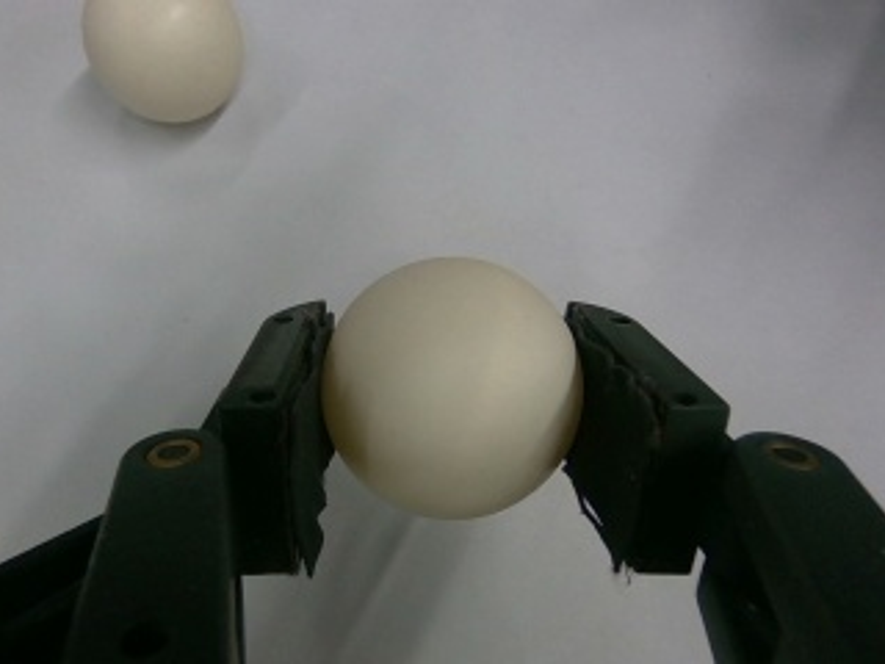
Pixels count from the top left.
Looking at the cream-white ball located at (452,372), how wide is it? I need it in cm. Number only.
3.4
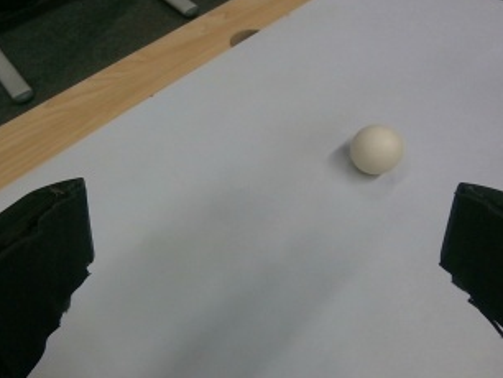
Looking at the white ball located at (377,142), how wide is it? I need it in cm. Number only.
3.8
